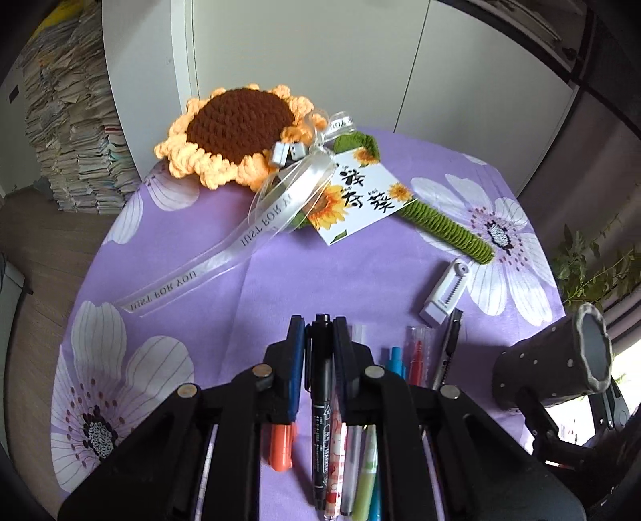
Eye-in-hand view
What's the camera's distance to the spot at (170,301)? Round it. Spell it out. seventeen centimetres
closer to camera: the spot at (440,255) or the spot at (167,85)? the spot at (440,255)
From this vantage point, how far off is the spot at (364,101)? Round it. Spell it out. fifty centimetres
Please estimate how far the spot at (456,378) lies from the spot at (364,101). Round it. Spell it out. fifty-eight centimetres
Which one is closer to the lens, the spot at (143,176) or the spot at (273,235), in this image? the spot at (273,235)
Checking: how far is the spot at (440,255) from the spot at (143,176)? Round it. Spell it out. eighty-four centimetres
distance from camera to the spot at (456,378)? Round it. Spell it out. sixteen centimetres
